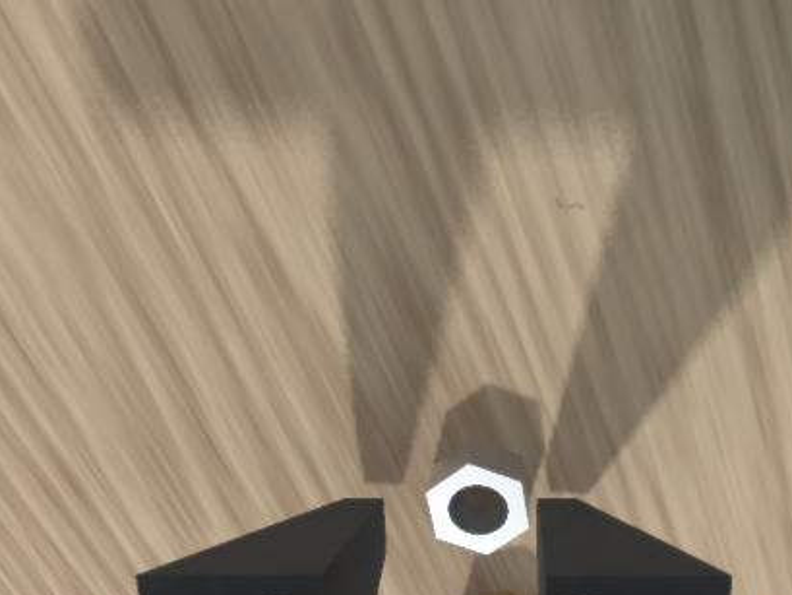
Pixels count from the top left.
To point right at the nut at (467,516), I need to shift 1 mm to the right and 1 mm up.
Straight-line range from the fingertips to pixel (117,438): 63 mm.
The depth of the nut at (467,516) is 141 mm.
